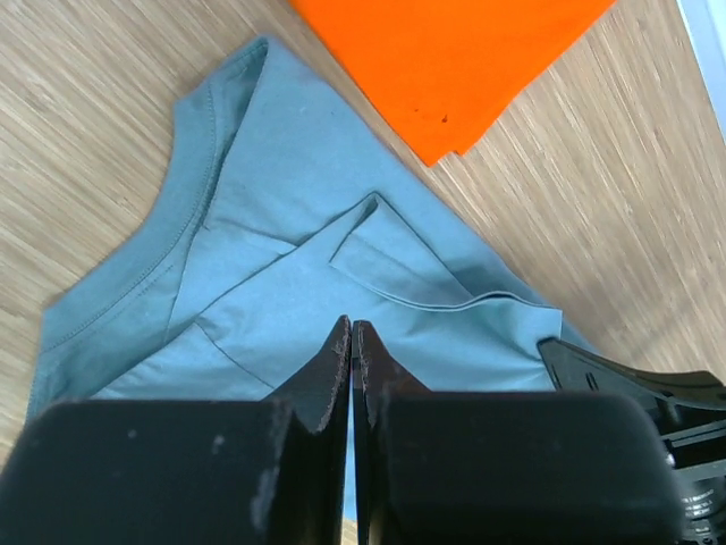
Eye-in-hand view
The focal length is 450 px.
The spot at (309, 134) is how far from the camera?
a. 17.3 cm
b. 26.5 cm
b.
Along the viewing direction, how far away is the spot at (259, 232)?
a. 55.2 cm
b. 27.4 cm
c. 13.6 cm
b.
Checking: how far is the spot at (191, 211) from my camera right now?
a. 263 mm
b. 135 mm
a.
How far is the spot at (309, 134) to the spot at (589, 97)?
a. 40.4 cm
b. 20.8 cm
b.
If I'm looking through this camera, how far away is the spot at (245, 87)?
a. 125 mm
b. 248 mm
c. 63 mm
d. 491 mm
b.
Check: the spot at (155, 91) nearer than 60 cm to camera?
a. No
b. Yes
b.
